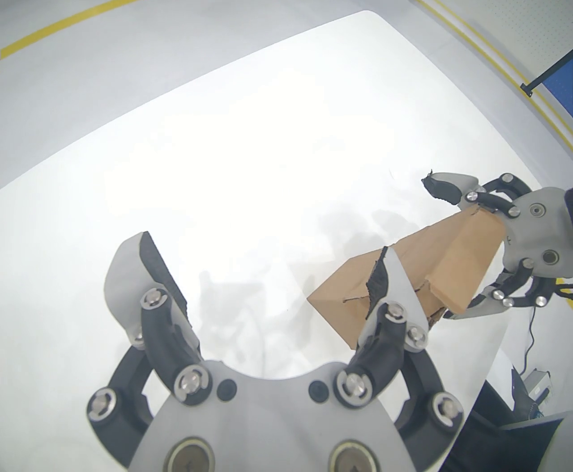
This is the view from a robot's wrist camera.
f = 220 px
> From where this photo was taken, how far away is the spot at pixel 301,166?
Its depth is about 29.3 centimeters.
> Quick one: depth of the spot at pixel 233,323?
It's roughly 22.4 centimeters from the lens.
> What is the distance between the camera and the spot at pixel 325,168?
Roughly 30.1 centimeters from the viewpoint.
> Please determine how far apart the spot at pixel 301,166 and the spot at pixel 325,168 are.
Best guess: 3.6 centimeters.
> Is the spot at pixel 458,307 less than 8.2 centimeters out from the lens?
Nope
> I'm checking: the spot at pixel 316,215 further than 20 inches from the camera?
Nope
